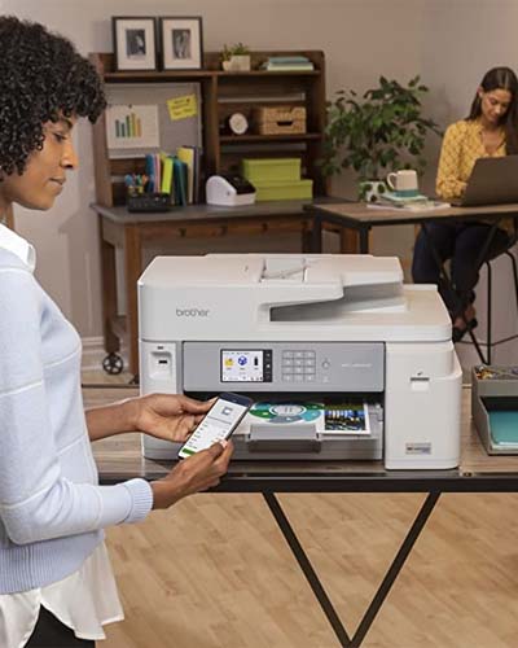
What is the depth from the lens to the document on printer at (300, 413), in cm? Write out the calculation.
Opposite edges: (246, 417), (369, 420)
Physical size parallel to the image plane ≈ 21.9 cm
Size in pixels = √((369 − 246)² + (420 − 417)²) = 123 px
Focal length ≈ 1150 px
Depth = focal length × physical size ÷ size in pixels = 1150 × 21.9 ÷ 123 = 204.8 cm
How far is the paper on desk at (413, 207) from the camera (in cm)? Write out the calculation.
Opposite edges: (366, 207), (451, 206)
Physical size parallel to the image plane ≈ 33.2 cm
Size in pixels = √((451 − 366)² + (207 − 206)²) = 85 px
Depth = focal length × physical size ÷ size in pixels = 1150 × 33.2 ÷ 85 = 449.2 cm
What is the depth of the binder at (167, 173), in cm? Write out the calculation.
Opposite edges: (168, 155), (166, 194)
Physical size parallel to the image plane ≈ 17.6 cm
Size in pixels = √((168 − 166)² + (194 − 155)²) = 39 px
Depth = focal length × physical size ÷ size in pixels = 1150 × 17.6 ÷ 39 = 519.0 cm
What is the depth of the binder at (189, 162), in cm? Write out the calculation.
Opposite edges: (187, 146), (187, 203)
Physical size parallel to the image plane ≈ 26.3 cm
Size in pixels = 203 − 146 = 57 px
Depth = focal length × physical size ÷ size in pixels = 1150 × 26.3 ÷ 57 = 530.6 cm
